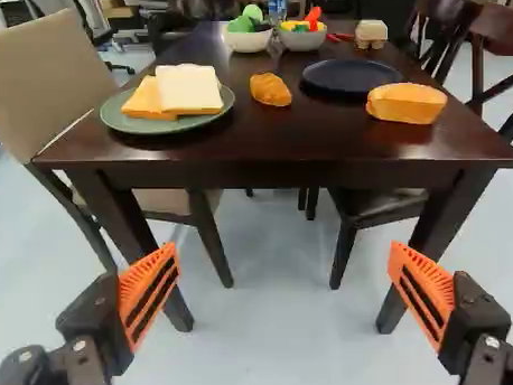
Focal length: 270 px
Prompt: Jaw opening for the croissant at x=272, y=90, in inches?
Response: Best guess: 3.4 in.

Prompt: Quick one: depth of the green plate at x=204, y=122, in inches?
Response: Looks like 18.8 in.

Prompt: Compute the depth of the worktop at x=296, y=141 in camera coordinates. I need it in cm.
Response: Close to 45.9 cm.

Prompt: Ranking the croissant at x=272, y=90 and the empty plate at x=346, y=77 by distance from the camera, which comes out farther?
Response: The empty plate is further away.

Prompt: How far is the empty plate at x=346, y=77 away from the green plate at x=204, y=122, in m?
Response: I get 0.409 m.

